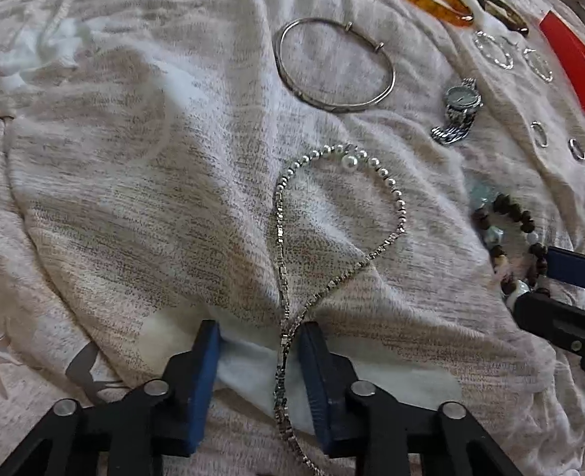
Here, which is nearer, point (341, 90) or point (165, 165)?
point (165, 165)

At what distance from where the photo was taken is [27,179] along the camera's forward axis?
10.5 cm

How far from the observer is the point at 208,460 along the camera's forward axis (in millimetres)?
79

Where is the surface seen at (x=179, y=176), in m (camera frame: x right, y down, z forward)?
(-0.043, -0.024, 0.111)

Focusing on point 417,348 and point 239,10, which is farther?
point 239,10

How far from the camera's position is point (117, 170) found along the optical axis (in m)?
0.111

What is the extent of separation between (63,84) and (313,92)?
141mm

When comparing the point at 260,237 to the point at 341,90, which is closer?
the point at 260,237

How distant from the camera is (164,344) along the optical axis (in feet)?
0.302

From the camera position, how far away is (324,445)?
0.065 meters

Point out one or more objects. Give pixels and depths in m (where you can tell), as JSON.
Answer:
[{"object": "amber bangle", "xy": [434, 0]}, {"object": "watch", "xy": [459, 110], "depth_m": 0.153}, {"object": "silver bangle", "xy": [334, 65]}]

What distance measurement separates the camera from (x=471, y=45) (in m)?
0.171

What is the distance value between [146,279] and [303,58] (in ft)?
0.438

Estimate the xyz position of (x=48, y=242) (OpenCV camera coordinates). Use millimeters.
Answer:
(-100, 1, 98)

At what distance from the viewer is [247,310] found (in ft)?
0.335

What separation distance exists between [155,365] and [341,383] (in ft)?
0.197

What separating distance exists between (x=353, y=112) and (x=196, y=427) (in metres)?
0.149

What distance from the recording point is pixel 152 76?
122 mm
